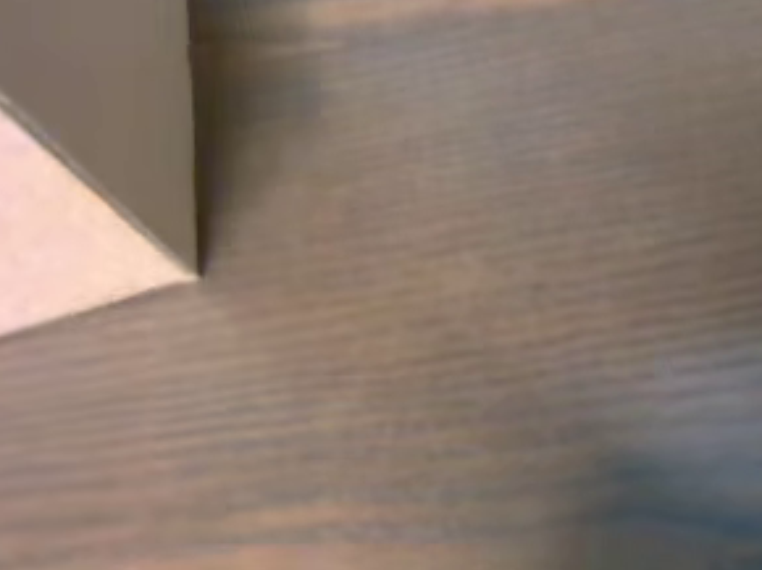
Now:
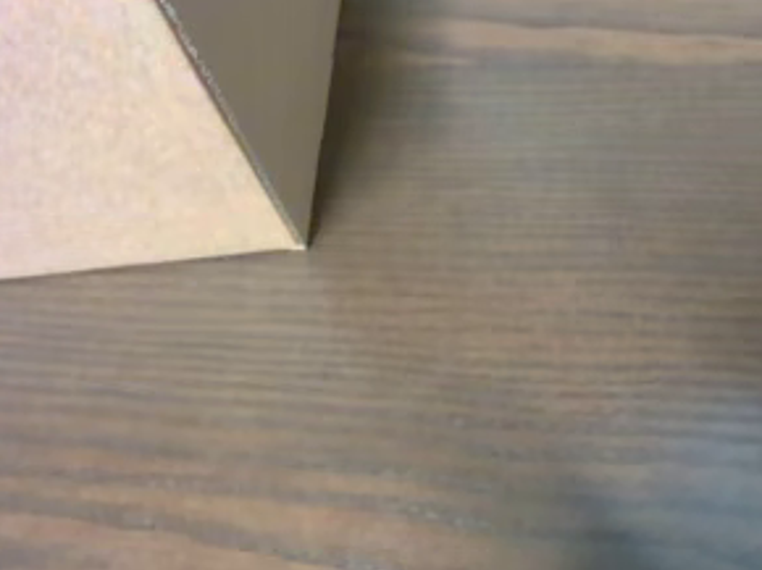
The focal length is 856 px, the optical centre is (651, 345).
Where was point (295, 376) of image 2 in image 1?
[211, 415]
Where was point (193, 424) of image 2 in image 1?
[114, 486]
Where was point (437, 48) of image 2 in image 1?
[301, 34]
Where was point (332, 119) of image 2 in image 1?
[201, 132]
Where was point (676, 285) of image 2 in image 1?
[589, 243]
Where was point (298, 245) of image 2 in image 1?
[189, 275]
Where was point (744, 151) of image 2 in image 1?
[638, 85]
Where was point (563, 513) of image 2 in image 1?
[510, 505]
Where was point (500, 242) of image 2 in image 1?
[399, 232]
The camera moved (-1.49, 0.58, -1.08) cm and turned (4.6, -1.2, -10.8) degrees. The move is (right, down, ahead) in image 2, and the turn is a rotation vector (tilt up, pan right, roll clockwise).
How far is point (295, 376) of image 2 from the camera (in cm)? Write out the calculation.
Same point in image 1: (211, 415)
Lens distortion: small
Corrected for the turn = (211, 415) rotated by (-4.6, 1.2, 10.8) degrees = (219, 401)
Parallax in x = 219 - 295 = -76 px
Pixels from centre = 219 - 651 = -432 px
Depth = (focal length * move right - pixels from centre * move ahead) / parallax = (856 * (-1.49) - (-432) * (-1.08)) / (-76) = (-1275.44 - 466.56) / (-76) = -1742 / (-76) = 22.9 cm
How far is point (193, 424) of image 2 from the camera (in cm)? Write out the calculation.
Same point in image 1: (114, 486)
Lens distortion: small
Corrected for the turn = (114, 486) rotated by (-4.6, 1.2, 10.8) degrees = (109, 453)
Parallax in x = 109 - 193 = -84 px
Pixels from centre = 109 - 651 = -542 px
Depth = (focal length * move right - pixels from centre * move ahead) / parallax = (856 * (-1.49) - (-542) * (-1.08)) / (-84) = (-1275.44 - 585.36) / (-84) = -1860.8 / (-84) = 22.2 cm
